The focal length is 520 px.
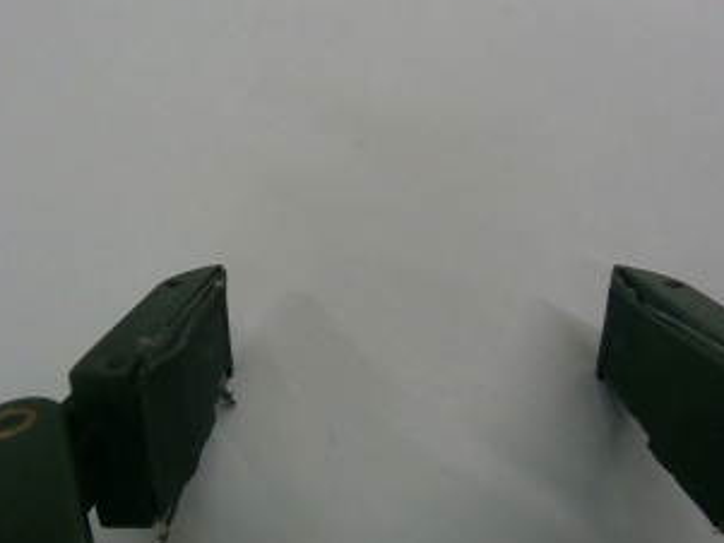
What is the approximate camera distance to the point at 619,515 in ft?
0.340

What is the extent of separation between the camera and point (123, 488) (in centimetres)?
6.5

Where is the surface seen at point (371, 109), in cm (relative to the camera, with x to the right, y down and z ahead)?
(0.3, -4.6, 14.6)

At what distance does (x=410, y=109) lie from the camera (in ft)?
0.479

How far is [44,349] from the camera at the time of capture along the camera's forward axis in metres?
0.109

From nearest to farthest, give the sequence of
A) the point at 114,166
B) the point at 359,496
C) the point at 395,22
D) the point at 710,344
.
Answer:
the point at 710,344 < the point at 359,496 < the point at 114,166 < the point at 395,22

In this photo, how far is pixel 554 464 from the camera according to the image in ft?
0.360

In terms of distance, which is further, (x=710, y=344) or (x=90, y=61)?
(x=90, y=61)

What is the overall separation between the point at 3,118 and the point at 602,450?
0.553ft

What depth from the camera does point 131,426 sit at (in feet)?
0.207

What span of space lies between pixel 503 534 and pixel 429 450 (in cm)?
2.1

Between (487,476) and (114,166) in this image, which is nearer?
(487,476)

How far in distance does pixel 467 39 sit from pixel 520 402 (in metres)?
0.110

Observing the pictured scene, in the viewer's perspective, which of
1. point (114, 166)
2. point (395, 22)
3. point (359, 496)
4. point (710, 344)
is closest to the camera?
point (710, 344)

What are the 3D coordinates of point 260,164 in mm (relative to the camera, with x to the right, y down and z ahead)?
(-26, -27, 133)

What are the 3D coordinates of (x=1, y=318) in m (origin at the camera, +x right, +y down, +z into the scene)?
(-0.076, 0.010, 0.112)

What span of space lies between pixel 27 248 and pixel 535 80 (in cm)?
14.1

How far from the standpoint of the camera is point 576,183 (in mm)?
139

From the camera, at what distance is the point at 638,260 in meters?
0.128

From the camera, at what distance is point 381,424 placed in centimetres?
11.0

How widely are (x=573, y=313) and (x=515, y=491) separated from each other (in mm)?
43

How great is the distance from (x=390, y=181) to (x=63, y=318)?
8.1cm

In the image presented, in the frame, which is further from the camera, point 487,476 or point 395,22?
point 395,22
